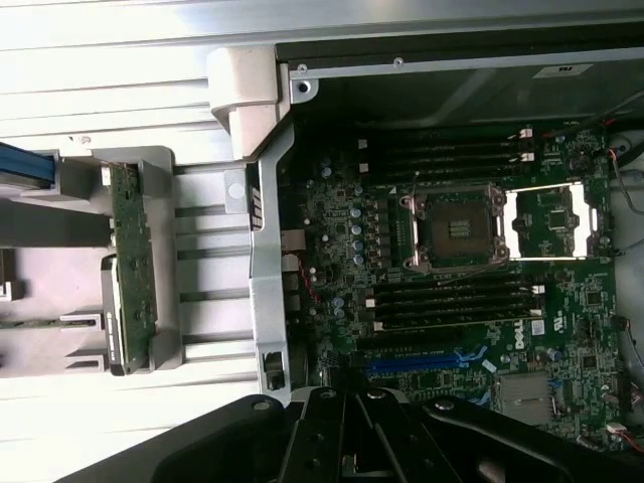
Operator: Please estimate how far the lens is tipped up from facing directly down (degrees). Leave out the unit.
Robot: 0
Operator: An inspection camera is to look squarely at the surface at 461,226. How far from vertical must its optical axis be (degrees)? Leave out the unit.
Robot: 1
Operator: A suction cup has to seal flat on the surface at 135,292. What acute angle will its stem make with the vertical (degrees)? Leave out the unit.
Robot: 89
